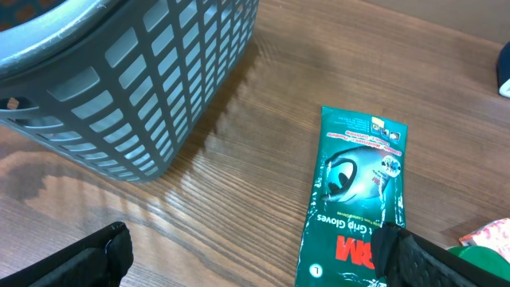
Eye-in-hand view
In terms of the image's left and right, which way does the grey plastic basket at x=107, y=96 go to reach the teal packet?

Right

Relative to the teal packet, is the grey plastic basket at x=107, y=96 farther from or closer to the camera?

Closer

In the image, should the grey plastic basket at x=107, y=96 move up or down to reach the teal packet?

Down

